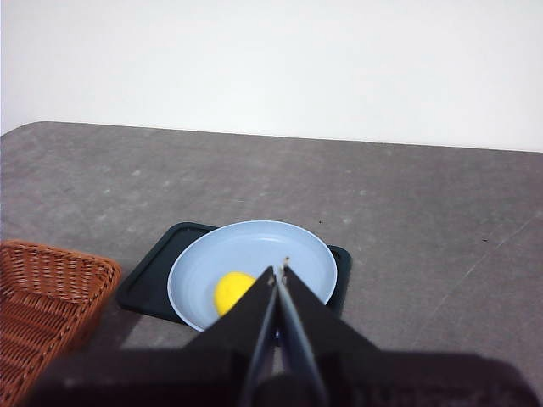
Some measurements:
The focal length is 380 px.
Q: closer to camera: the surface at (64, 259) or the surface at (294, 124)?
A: surface at (64, 259)
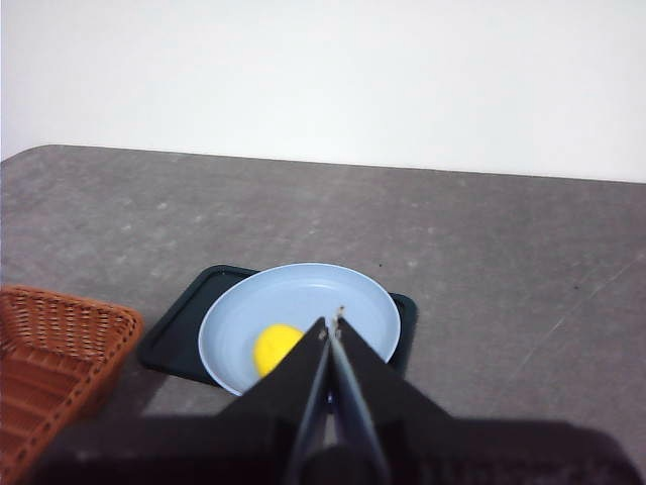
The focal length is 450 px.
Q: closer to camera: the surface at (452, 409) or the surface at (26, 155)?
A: surface at (452, 409)
